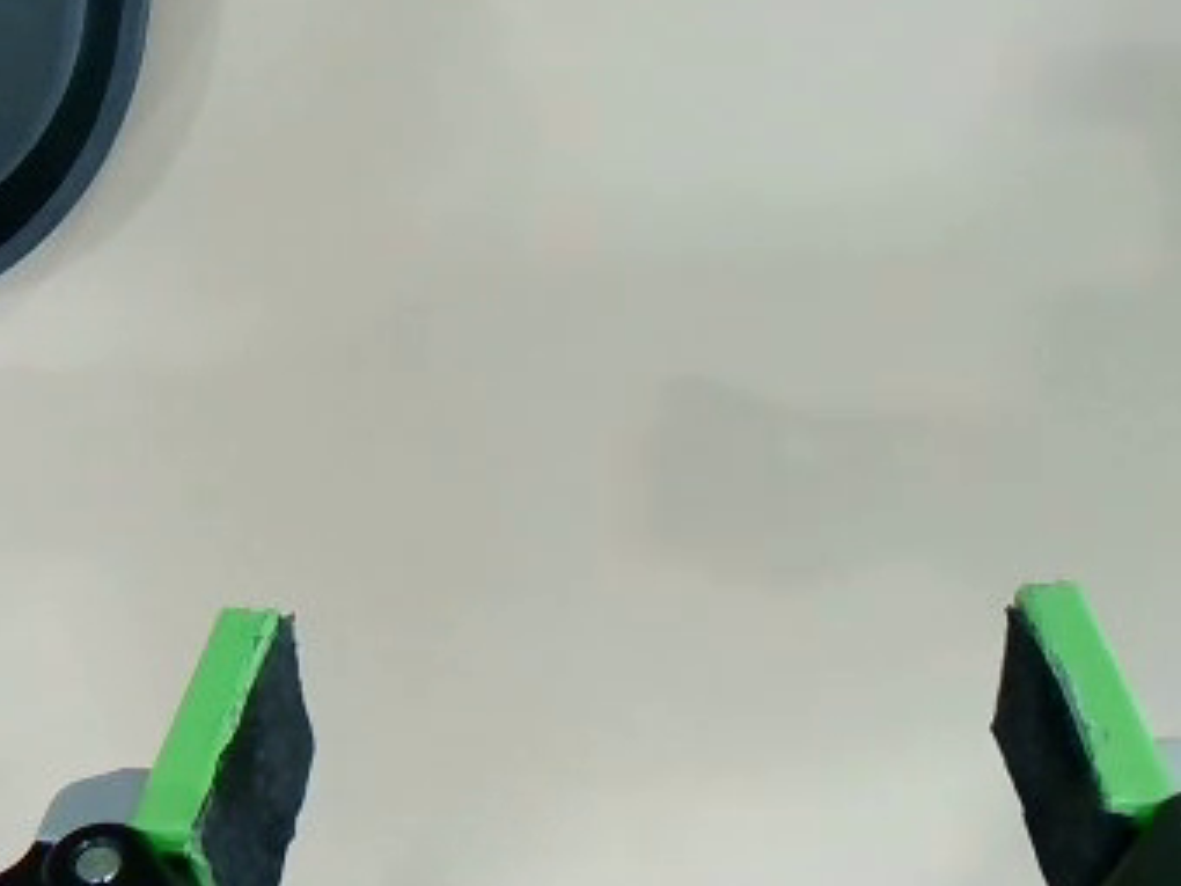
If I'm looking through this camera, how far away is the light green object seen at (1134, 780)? 9.6 cm
